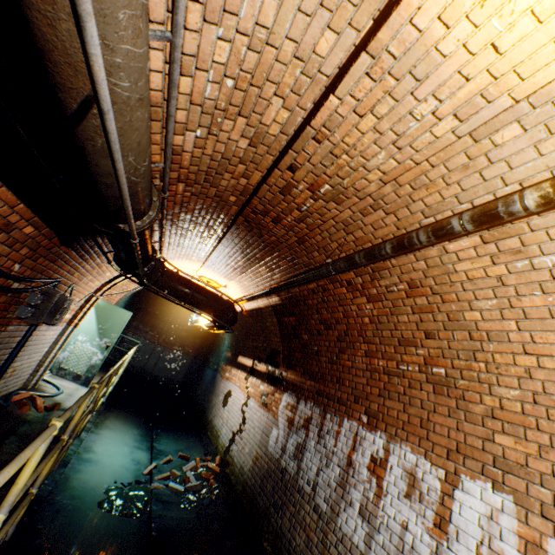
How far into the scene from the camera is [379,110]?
1.80 meters

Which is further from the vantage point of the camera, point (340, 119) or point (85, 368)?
point (85, 368)

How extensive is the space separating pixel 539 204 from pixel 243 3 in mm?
1885

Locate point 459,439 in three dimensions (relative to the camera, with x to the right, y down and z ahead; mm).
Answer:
(1684, 1499, 2572)

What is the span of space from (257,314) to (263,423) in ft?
8.59

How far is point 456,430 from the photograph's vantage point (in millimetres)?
2611

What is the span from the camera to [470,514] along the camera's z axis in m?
2.29

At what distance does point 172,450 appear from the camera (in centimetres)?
779

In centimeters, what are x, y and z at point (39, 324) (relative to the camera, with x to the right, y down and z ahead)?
(-367, 73, 428)

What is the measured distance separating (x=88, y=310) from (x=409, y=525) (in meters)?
6.76

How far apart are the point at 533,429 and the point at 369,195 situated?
2283 mm

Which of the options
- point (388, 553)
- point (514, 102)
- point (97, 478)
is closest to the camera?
point (514, 102)

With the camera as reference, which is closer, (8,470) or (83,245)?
(8,470)

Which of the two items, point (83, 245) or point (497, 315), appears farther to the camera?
point (83, 245)

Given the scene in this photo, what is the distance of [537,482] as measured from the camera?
202cm

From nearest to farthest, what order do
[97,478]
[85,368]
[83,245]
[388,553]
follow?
[388,553] < [83,245] < [97,478] < [85,368]

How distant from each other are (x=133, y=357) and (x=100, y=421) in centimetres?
589

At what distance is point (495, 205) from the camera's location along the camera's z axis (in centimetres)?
163

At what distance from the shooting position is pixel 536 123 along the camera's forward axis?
5.23ft

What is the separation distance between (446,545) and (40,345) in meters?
6.51

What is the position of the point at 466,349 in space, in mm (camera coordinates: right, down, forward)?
(1768, 676, 2590)

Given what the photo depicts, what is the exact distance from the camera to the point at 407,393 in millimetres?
3180

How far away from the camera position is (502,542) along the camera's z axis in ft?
6.77
